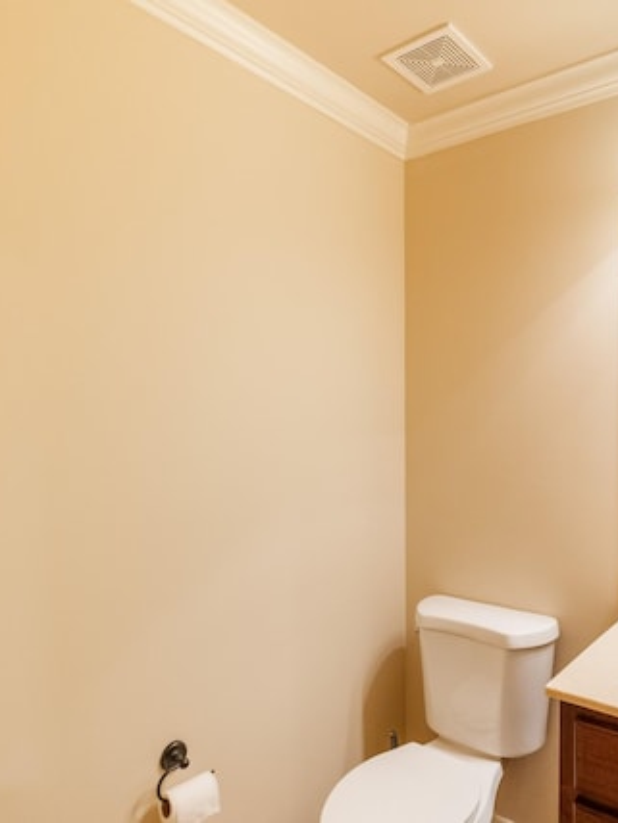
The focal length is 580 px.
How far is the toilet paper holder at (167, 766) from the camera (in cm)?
136.8
